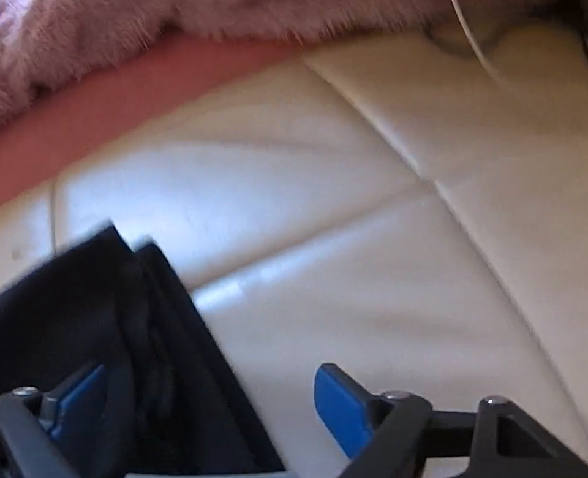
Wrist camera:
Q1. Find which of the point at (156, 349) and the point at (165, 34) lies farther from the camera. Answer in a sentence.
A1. Out of the point at (156, 349) and the point at (165, 34), the one further from the camera is the point at (165, 34).

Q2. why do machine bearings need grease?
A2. Grease cuts friction and wear between the moving parts.

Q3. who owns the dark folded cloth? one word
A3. Unknown

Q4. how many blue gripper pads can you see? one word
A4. Two

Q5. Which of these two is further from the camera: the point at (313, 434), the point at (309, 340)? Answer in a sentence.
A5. Of the point at (313, 434) and the point at (309, 340), the one with the larger depth is the point at (309, 340).

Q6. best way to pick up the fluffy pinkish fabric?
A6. Pinch a fold and lift gently

